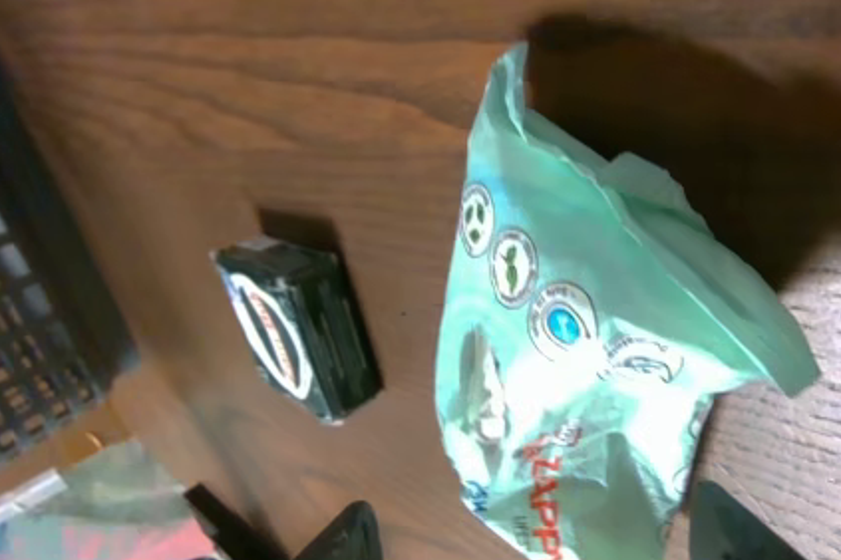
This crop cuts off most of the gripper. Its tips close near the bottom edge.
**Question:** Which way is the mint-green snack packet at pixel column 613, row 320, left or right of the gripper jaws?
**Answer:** right

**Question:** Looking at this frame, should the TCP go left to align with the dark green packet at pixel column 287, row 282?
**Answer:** yes

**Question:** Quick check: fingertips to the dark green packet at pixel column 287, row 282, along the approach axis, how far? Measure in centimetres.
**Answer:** about 13.5 cm

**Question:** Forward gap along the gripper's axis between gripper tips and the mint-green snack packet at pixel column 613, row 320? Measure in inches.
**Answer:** about 0.8 in

